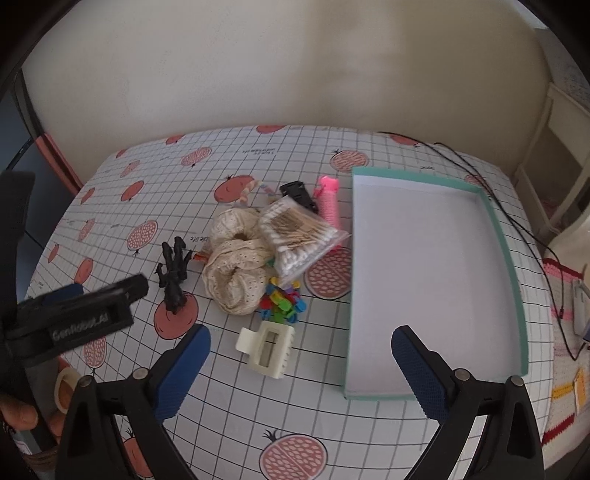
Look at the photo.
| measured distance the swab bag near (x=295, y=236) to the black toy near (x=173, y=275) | 15 centimeters |
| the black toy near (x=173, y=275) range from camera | 24 centimeters |
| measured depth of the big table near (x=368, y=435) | 16 centimeters |
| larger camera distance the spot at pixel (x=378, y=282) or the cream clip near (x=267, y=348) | the spot at pixel (x=378, y=282) |
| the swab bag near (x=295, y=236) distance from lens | 22 centimeters |
